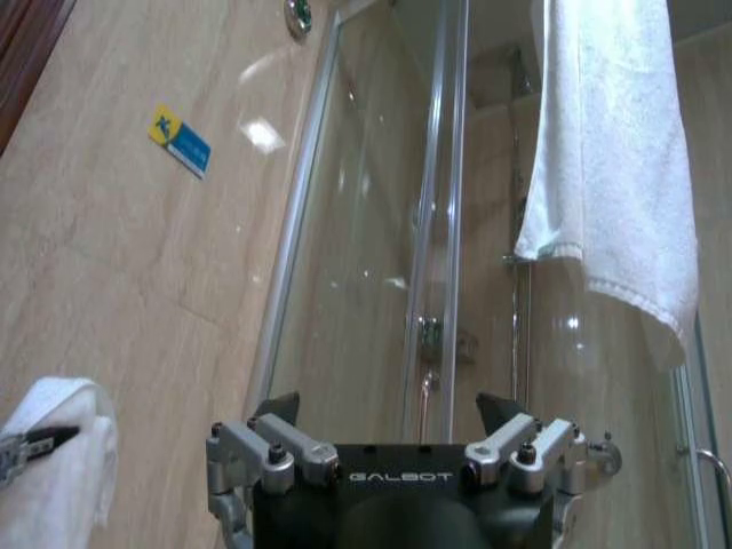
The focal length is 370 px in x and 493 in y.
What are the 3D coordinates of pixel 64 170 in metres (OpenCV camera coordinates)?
(-0.491, -0.134, 0.588)

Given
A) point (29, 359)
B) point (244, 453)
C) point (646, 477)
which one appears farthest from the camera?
point (646, 477)

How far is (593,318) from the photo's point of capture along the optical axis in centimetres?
130.0

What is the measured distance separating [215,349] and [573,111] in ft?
2.524

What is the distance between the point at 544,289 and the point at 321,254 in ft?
3.116

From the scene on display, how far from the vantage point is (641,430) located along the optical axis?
3.662 feet

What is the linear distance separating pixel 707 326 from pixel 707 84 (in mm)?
690

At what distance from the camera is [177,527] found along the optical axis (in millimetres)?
681

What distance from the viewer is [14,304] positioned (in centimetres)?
52.4

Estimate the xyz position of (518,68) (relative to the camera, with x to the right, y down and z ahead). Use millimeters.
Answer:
(539, -588, 1351)

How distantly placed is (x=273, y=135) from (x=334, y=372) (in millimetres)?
512

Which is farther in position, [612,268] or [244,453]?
[612,268]

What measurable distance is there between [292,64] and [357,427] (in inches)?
30.81

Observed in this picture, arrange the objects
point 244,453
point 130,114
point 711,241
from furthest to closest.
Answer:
point 711,241 → point 130,114 → point 244,453

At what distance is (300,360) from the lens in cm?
82.3

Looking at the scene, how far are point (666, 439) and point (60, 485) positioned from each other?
108.2cm

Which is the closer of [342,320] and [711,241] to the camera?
[342,320]

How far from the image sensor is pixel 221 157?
837mm

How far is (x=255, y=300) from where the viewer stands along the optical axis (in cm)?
88.2

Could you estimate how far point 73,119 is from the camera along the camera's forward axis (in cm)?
60.5

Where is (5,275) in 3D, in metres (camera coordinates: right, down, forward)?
(-0.516, -0.008, 0.519)

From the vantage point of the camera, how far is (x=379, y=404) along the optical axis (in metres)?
0.684

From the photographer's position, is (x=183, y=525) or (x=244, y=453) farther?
(x=183, y=525)
